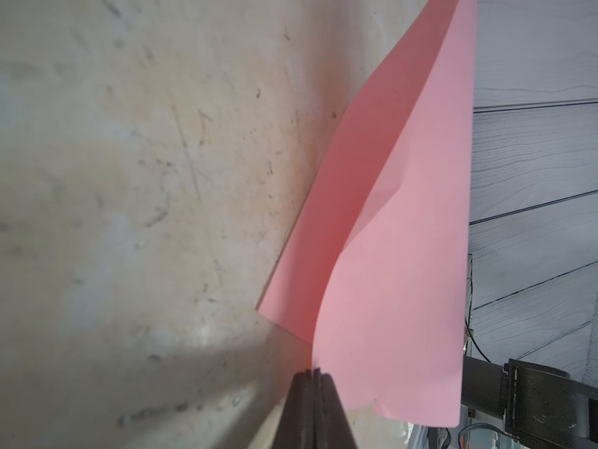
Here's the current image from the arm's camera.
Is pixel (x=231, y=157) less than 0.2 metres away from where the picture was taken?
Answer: yep
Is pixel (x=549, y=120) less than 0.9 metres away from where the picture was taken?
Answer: yep
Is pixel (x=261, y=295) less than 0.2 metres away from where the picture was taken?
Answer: yep
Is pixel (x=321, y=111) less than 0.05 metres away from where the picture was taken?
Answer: nope
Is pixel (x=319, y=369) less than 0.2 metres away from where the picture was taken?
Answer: yep
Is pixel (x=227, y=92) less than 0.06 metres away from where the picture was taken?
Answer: nope
